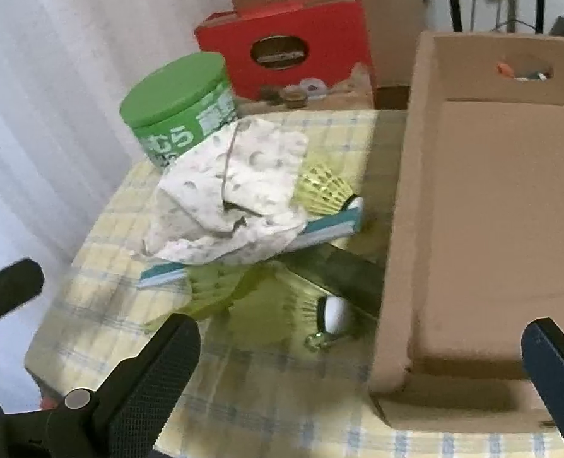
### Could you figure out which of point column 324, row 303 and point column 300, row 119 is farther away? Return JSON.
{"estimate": "point column 300, row 119"}

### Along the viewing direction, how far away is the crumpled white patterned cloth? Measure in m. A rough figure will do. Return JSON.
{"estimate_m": 0.26}

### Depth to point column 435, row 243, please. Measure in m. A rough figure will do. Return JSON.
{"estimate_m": 0.27}

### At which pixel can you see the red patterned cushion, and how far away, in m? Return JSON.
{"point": null, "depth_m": null}

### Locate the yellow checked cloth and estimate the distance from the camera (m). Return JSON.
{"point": [308, 436], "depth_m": 0.22}

